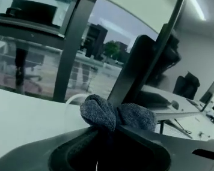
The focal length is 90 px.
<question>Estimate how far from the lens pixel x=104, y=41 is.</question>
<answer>Around 48 cm.</answer>
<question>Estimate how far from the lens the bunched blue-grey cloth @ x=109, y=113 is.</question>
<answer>Around 10 cm.</answer>
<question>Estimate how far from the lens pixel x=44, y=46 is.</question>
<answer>Around 43 cm.</answer>
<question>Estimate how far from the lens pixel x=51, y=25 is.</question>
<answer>Around 39 cm.</answer>
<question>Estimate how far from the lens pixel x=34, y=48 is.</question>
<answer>Around 42 cm.</answer>
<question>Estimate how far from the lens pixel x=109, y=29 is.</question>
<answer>Around 45 cm.</answer>
